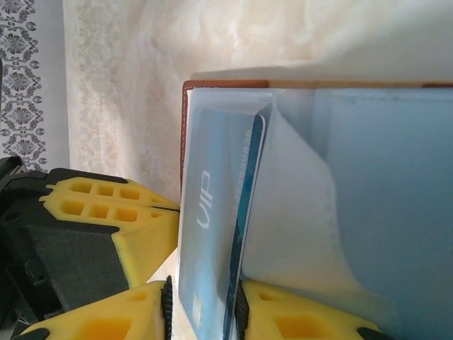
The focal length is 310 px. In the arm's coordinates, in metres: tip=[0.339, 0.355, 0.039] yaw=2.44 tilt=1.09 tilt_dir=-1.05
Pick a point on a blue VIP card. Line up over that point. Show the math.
Blue VIP card: at (214, 223)
Going straight down, the gripper lands at: (228, 288)
Gap right in the picture ≈ -0.013 m
Gap up in the picture ≈ 0.018 m
Picture right, in the arm's axes = (cos(yaw), sin(yaw)) = (cos(2.44), sin(2.44)) = (-0.764, 0.645)
Picture up, in the arm's axes = (-sin(yaw), cos(yaw)) = (-0.645, -0.764)
Move = gap right × picture right + gap up × picture up = -0.013 × (-0.764, 0.645) + 0.018 × (-0.645, -0.764) = (-0.002, -0.022) m
Goal = tip + move = (0.339, 0.355) + (-0.002, -0.022) = (0.337, 0.333) m
Length of the move = √((-0.002)² + (-0.022)²) = 0.022 m
Lined up before the move (within 0.02 m)? 0.022 ≥ 0.02, so no
